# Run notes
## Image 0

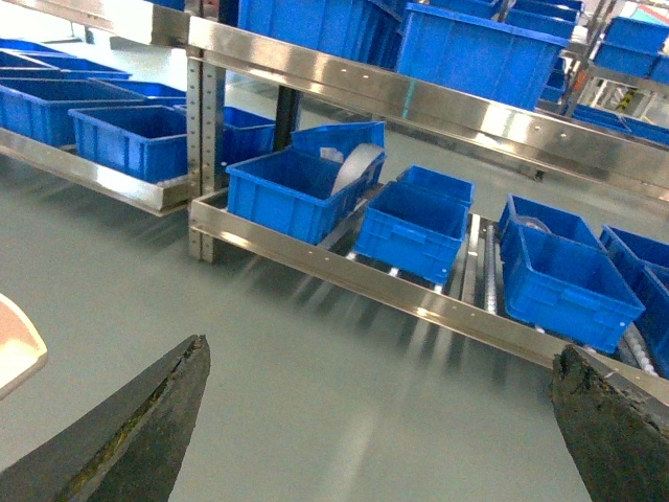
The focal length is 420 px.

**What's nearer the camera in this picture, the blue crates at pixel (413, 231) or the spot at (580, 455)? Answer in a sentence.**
Of the blue crates at pixel (413, 231) and the spot at (580, 455), the one in front from the camera's view is the spot at (580, 455).

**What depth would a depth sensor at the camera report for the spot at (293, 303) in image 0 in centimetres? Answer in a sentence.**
The camera is separated from the spot at (293, 303) in image 0 by 158.0 centimeters.

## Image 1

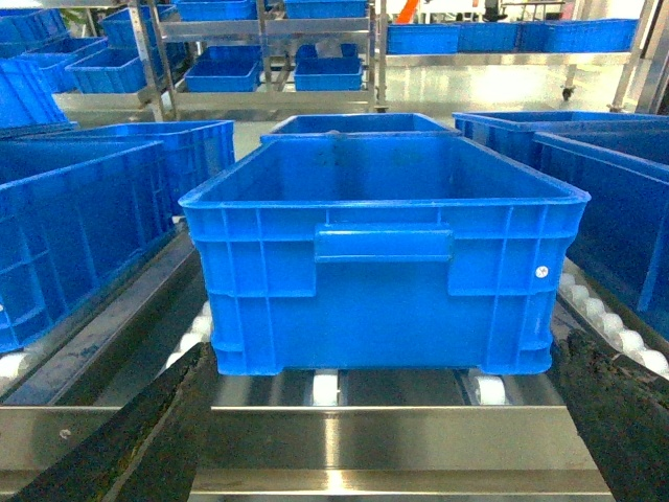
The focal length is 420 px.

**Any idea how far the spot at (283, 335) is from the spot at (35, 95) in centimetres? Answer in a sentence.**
As the crow flies, the spot at (283, 335) to the spot at (35, 95) is 107.0 centimeters.

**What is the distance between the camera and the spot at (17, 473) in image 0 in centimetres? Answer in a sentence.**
From where the picture was taken, the spot at (17, 473) in image 0 is about 6.3 centimeters away.

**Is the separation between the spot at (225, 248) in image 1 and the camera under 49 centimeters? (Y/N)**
Y.

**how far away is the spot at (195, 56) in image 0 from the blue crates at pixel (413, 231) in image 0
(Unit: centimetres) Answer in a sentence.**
A string stretched from the blue crates at pixel (413, 231) in image 0 to the spot at (195, 56) in image 0 would measure 80.9 centimeters.

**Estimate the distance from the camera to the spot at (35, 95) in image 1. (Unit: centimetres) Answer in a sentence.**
The spot at (35, 95) in image 1 is at a depth of 101.9 centimeters.

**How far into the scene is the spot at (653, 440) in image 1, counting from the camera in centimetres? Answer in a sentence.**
As far as I can tell, the spot at (653, 440) in image 1 is 7.2 centimeters from the camera.

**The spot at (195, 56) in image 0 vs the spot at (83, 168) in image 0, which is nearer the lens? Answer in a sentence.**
Checking the spot at (195, 56) in image 0 against the spot at (83, 168) in image 0, the one with less depth is the spot at (195, 56) in image 0.

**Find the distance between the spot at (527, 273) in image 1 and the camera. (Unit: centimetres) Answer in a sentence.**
The estimated depth of the spot at (527, 273) in image 1 from the camera is 33.3 centimeters.

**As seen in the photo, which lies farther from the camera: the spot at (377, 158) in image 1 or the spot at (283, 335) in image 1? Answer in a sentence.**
Comparing the spot at (283, 335) in image 1 and the spot at (377, 158) in image 1, the more distant object is the spot at (377, 158) in image 1.

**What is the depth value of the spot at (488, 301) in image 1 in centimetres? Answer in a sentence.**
The depth of the spot at (488, 301) in image 1 is 34.5 centimeters.

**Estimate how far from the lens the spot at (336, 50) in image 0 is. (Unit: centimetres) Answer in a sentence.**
The range from the camera to the spot at (336, 50) in image 0 is 103.7 centimeters.

